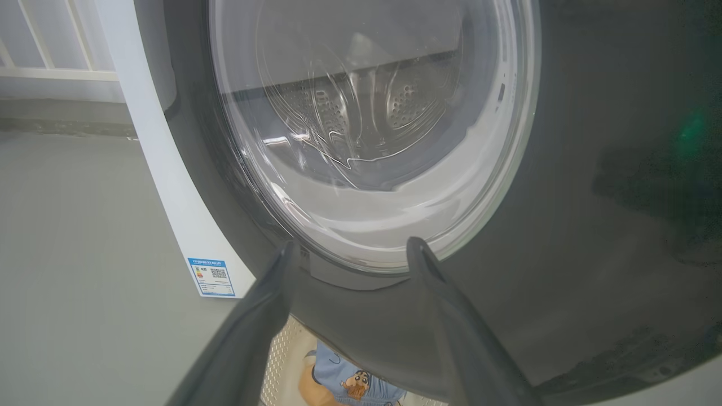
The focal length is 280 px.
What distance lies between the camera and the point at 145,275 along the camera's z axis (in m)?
0.621

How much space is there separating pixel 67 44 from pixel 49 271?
1.025 m

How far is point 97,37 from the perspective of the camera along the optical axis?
103.1 cm

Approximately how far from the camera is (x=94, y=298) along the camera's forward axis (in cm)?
56.2

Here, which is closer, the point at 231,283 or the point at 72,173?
the point at 231,283

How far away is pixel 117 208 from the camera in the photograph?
790 mm

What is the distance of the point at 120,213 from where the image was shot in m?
0.777

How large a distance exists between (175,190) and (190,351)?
298 mm

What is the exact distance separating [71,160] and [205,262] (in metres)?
0.951

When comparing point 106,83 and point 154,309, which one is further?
point 106,83

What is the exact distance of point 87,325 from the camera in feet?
1.686

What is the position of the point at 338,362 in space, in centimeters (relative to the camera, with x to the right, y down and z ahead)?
(-3.6, 21.9, 41.4)

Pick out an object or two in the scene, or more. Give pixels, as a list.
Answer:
- glass window (361, 141)

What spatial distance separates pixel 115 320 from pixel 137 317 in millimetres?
40

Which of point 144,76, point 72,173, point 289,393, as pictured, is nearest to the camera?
point 144,76

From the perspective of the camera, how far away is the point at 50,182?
2.802 feet

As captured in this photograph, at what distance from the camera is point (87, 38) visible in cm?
102.6

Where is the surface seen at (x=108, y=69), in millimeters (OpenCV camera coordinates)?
(-1057, -611, 1110)
